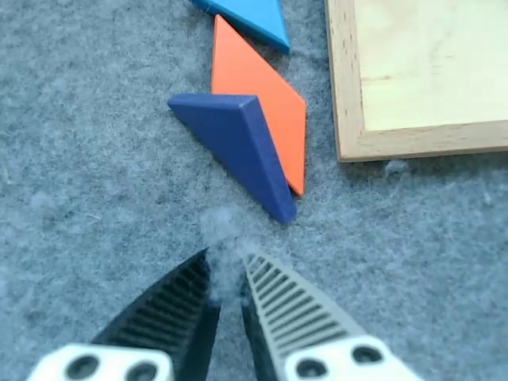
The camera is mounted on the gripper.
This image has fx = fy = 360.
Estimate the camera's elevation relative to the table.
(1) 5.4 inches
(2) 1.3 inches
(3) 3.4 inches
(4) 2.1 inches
1
